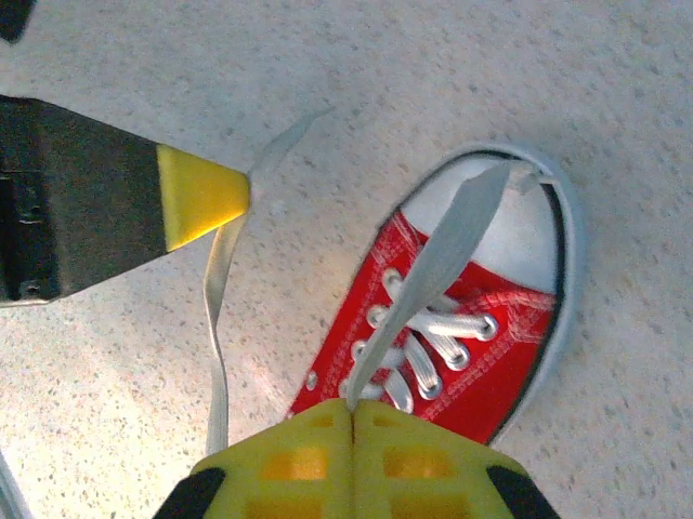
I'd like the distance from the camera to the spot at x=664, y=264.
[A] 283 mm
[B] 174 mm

B

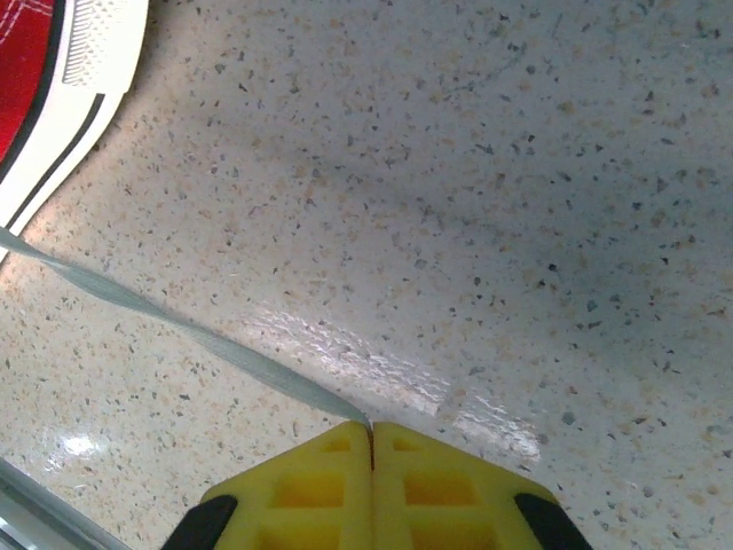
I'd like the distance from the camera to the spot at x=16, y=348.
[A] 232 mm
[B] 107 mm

A

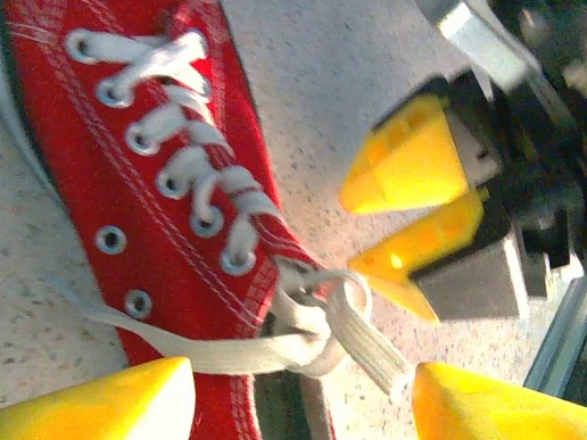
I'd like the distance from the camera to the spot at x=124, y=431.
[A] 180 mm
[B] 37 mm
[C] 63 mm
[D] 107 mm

C

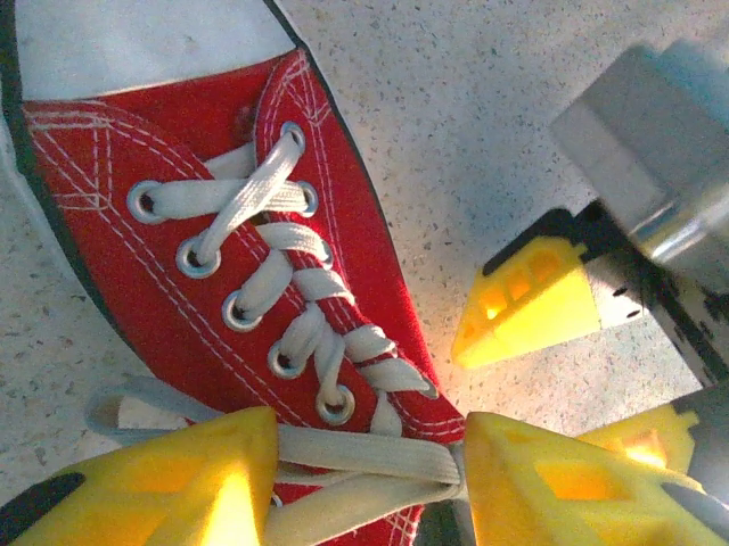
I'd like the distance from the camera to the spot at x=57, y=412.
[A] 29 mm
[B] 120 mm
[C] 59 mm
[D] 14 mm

B

